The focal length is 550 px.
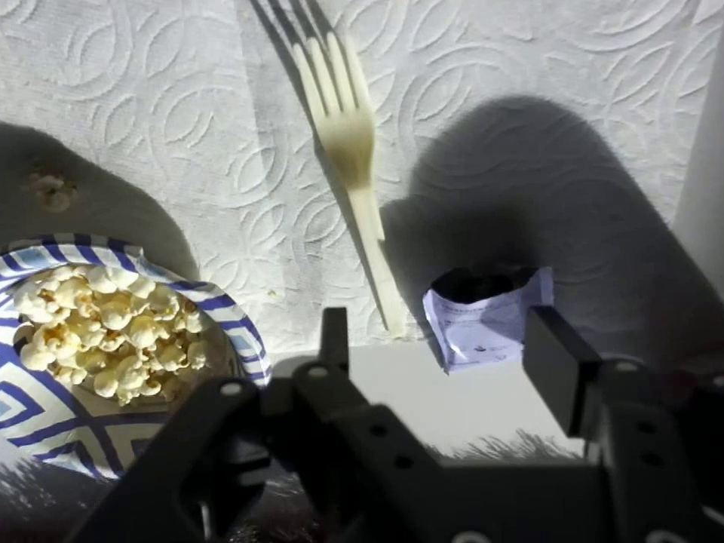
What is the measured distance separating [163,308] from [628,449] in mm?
217

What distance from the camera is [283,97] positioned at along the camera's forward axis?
0.226m

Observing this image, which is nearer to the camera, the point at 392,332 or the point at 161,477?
the point at 161,477

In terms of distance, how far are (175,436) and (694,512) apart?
0.083m

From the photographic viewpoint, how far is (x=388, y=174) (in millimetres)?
246

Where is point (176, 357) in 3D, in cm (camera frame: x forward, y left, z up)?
(28.0, 9.5, -4.4)

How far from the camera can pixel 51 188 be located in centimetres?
24.3

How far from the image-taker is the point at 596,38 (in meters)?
0.218

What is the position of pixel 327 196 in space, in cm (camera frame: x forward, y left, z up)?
(25.1, 1.6, 3.4)

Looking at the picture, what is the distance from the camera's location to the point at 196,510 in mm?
88

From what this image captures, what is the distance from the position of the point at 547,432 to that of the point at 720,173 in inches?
6.85

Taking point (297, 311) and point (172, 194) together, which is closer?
point (172, 194)

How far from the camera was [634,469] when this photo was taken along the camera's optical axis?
0.087 m

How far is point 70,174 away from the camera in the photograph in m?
0.242

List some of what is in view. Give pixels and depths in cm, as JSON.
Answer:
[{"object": "pale fork", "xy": [351, 143], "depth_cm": 23.6}, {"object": "small torn packet", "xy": [483, 328], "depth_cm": 24.7}]

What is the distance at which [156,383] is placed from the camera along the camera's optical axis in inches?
11.42

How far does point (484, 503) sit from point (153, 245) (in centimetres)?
22.0
